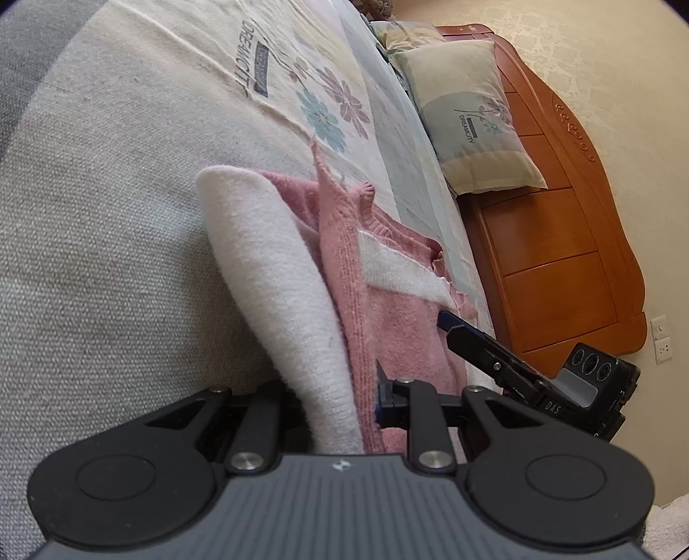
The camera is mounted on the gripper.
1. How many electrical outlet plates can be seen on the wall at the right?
There are two outlet plates on the wall.
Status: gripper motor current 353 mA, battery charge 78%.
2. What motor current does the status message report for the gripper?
The gripper motor current is reported as 353 mA.
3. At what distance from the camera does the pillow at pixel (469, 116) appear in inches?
34.1 inches
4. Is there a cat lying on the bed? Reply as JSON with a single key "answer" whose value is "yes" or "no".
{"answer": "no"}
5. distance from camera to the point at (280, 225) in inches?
4.1 inches
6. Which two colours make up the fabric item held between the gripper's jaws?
Pink and white
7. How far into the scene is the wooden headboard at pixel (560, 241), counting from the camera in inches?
35.7 inches
